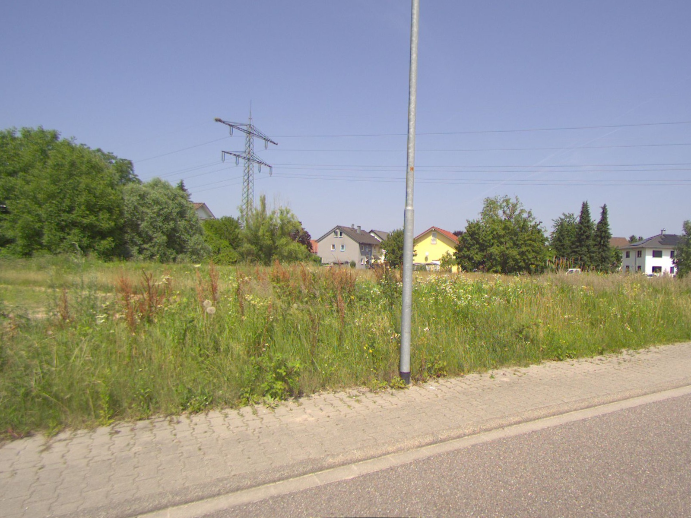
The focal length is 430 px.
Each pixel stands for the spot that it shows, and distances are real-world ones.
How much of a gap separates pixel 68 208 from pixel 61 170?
109 inches

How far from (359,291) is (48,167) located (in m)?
34.8

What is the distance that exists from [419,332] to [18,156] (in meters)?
43.0

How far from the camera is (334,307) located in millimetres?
6493

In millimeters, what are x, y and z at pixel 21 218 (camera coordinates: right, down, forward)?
(-22717, -2732, 31676)

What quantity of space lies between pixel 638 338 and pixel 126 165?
54.5m

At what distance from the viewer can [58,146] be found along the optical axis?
3664cm

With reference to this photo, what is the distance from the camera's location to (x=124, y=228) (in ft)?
140

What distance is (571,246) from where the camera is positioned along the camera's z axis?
73411 millimetres

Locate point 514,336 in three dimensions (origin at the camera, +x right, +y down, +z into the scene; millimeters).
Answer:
(2517, 1109, 6153)

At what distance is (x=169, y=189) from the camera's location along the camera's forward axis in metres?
42.5

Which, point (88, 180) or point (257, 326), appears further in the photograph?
point (88, 180)

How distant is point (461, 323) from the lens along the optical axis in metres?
6.55

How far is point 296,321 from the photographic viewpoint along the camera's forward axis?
5546 millimetres

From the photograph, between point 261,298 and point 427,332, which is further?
point 427,332

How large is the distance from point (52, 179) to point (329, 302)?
35195 millimetres

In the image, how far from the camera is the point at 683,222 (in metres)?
47.8

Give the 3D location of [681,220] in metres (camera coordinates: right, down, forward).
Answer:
(40.55, -4.49, 48.64)

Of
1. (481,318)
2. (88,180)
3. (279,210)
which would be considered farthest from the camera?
(279,210)

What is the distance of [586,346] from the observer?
6489 mm

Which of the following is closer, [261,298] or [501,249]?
[261,298]

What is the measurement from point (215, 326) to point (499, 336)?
392 centimetres

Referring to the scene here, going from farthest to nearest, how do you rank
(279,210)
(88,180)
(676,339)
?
(279,210), (88,180), (676,339)
